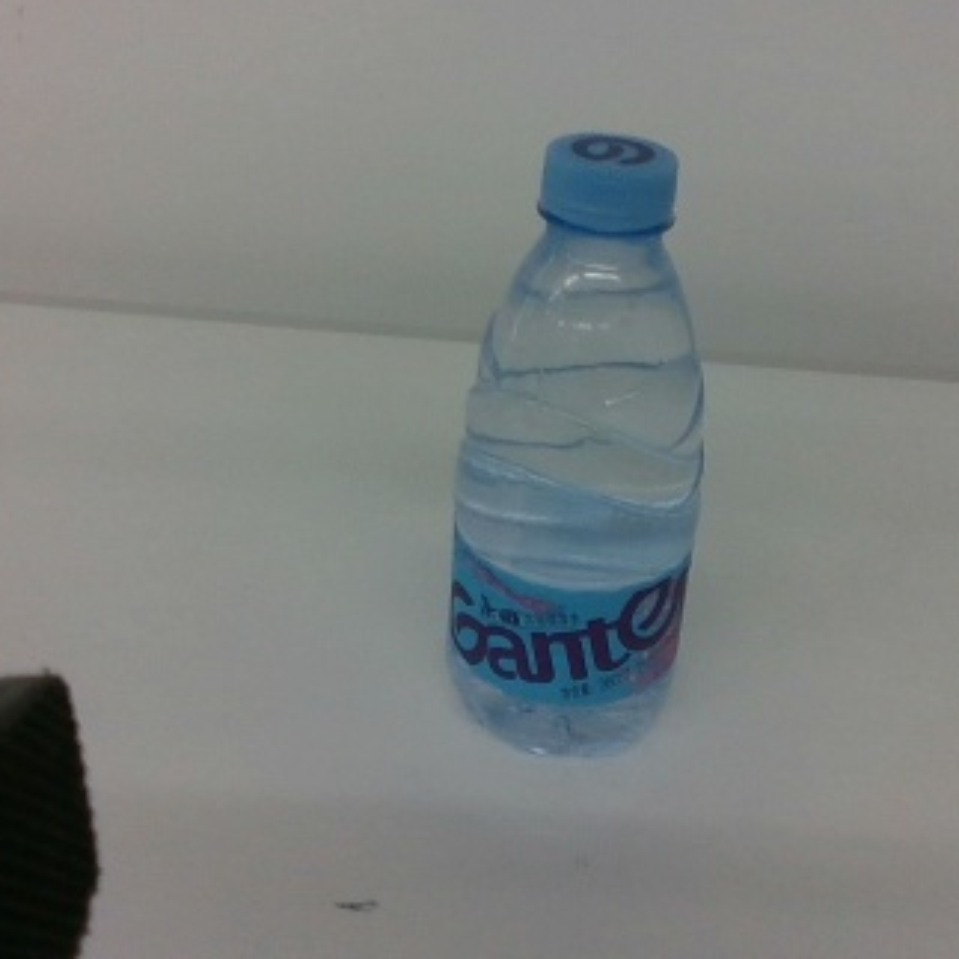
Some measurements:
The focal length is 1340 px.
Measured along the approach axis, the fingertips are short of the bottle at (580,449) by 8.2 inches.
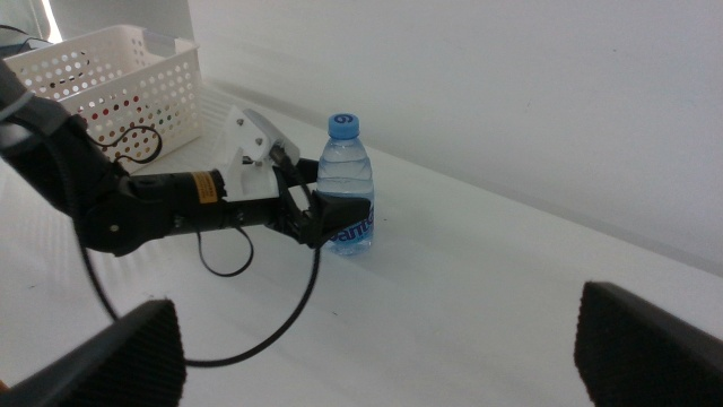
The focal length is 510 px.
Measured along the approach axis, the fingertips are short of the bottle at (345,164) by 16.4 inches.
